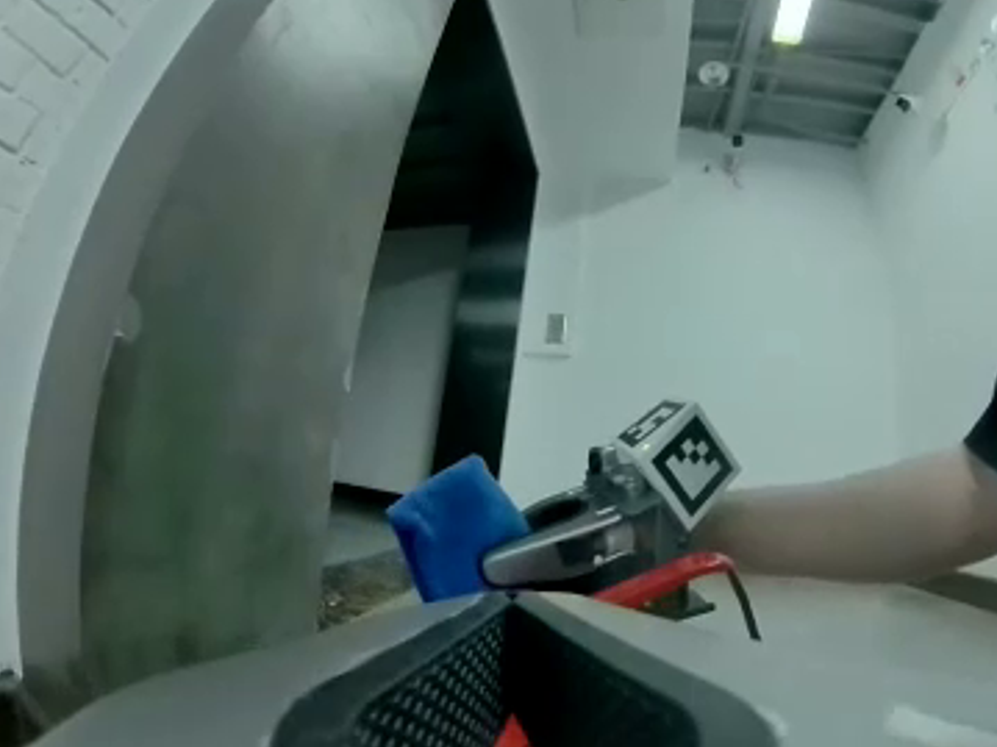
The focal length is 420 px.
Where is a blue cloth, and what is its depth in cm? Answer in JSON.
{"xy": [456, 515], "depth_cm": 27.8}
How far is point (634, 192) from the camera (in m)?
2.802
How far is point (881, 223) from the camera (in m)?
2.277
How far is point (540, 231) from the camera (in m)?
2.897
